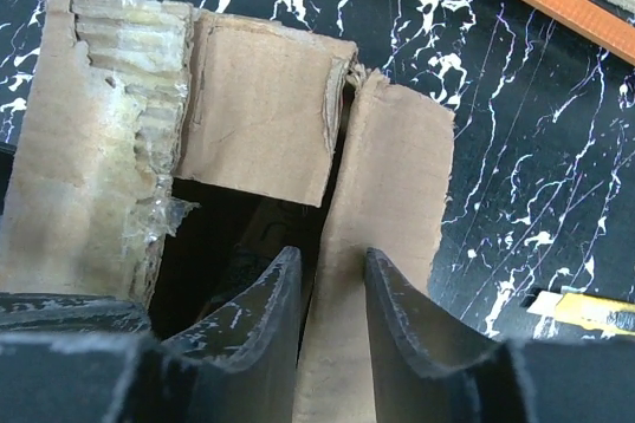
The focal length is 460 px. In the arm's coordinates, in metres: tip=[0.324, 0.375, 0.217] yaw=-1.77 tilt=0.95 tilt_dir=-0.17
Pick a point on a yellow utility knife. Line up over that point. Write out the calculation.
Yellow utility knife: pixel (594, 313)
Spot straight below the gripper: (335, 263)
Gap right in the picture ≈ 0.181 m
Gap up in the picture ≈ -0.049 m
Picture right, in the arm's axes = (cos(yaw), sin(yaw)) = (cos(-1.77), sin(-1.77)) = (-0.198, -0.980)
Picture up, in the arm's axes = (-sin(yaw), cos(yaw)) = (0.980, -0.198)
Move = gap right × picture right + gap up × picture up = 0.181 × (-0.198, -0.980) + (-0.049) × (0.980, -0.198) = (-0.084, -0.168) m
Goal = tip + move = (0.324, 0.375) + (-0.084, -0.168) = (0.240, 0.207) m
Distance to move = √((-0.084)² + (-0.168)²) = 0.188 m
Lined up before the move (within 0.02 m)? 0.188 ≥ 0.02, so no
